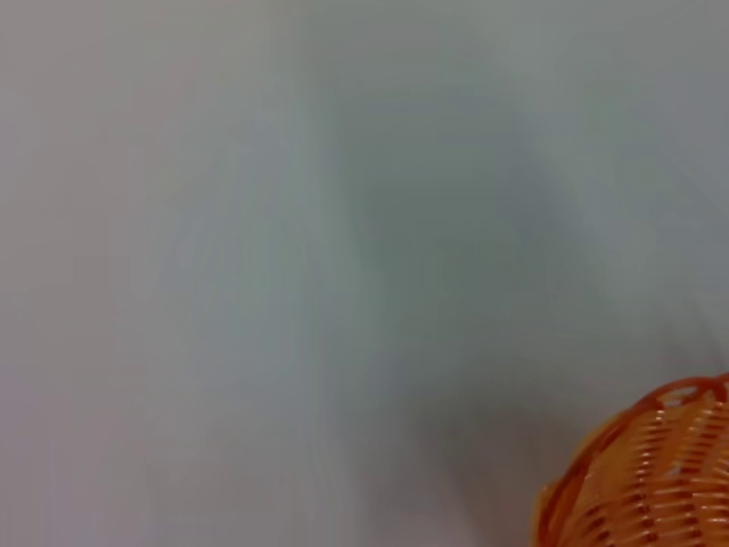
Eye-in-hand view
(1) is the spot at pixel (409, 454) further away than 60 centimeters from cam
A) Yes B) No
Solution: B
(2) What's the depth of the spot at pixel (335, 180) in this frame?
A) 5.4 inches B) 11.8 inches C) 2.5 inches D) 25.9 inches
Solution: B
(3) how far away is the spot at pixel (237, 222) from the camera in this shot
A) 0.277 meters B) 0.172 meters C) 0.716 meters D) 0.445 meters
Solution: A
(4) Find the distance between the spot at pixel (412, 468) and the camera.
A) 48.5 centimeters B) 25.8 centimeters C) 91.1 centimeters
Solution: B
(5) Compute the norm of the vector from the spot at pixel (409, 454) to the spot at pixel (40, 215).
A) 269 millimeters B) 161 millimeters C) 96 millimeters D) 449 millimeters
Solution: B
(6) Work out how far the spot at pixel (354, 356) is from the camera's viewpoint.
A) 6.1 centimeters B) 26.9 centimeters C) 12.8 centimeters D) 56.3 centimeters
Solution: B
